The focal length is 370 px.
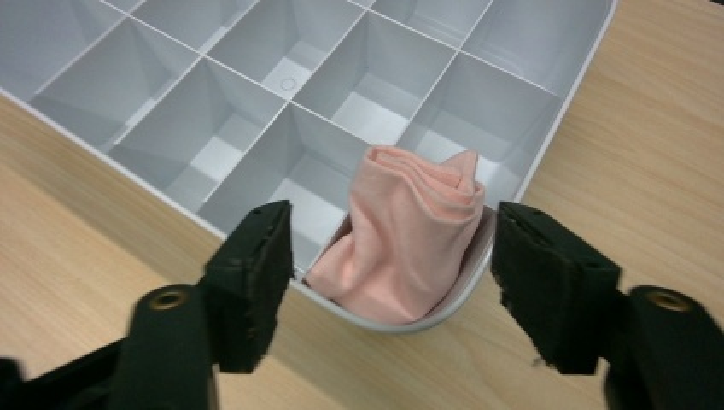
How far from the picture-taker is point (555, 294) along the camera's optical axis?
0.072m

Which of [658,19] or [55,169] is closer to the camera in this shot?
[55,169]

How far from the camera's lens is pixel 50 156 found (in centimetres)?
25.5

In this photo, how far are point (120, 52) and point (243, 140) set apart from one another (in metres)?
0.091

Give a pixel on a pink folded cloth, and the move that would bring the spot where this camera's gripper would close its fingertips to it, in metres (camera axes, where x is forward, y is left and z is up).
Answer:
[408, 231], offset (0.045, -0.011, -0.005)

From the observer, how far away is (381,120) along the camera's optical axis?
0.851 ft

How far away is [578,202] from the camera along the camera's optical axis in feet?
0.770

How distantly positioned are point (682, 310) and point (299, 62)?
271 millimetres

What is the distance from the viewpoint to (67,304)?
215 millimetres

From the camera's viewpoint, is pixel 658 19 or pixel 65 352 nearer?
pixel 65 352

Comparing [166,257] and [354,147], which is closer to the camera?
[354,147]

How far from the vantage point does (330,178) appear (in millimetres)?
243

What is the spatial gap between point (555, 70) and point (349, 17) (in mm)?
142

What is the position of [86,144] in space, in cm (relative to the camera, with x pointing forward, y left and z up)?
(16.2, 12.1, 2.6)

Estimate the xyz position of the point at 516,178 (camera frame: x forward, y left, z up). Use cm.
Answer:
(18.7, -7.8, 1.3)

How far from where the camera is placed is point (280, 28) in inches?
10.26

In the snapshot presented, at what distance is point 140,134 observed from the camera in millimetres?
206

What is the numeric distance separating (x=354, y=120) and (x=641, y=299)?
21.6cm
